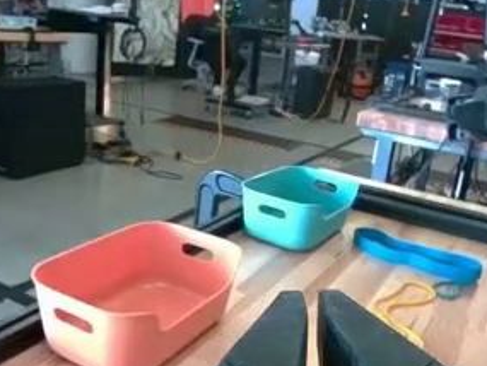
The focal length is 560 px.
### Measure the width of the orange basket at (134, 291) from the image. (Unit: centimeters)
Around 15.8 centimetres.

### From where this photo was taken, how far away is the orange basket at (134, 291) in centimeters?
Around 47.9 centimetres.

